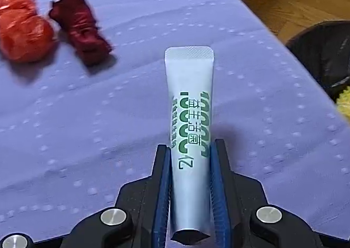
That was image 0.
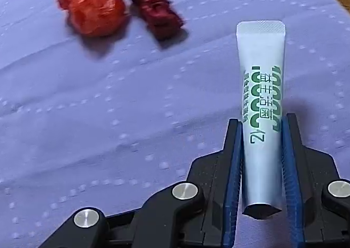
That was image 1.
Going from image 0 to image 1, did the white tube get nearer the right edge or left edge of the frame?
Right edge

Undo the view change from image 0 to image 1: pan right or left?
Right

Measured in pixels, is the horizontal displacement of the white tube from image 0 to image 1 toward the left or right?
Right

